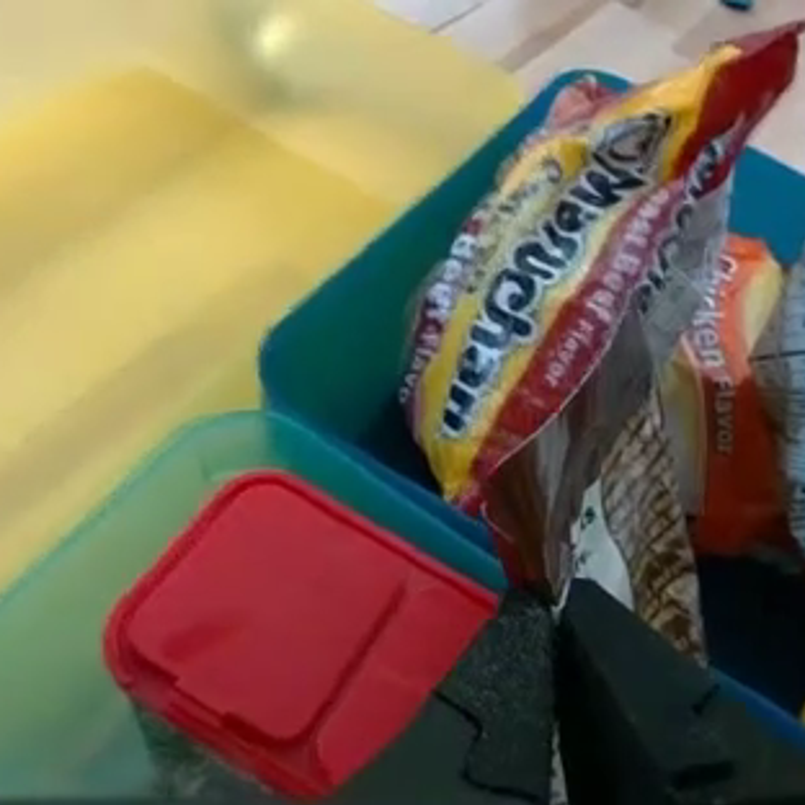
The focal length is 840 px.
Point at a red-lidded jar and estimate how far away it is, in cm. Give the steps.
Position in the image: (298, 628)
Edges: (197, 745), (375, 521)
Size in the image = √((375 − 197)² + (745 − 521)²) = 286 px
Physical size ≈ 4.7 cm
Depth = focal length × physical size / size in the image = 840 × 4.7 / 286 = 13.8 cm
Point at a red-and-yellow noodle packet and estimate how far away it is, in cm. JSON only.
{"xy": [592, 259], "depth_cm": 18.3}
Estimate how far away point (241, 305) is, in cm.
28.2
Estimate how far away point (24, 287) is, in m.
0.268
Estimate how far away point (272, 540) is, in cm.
14.2
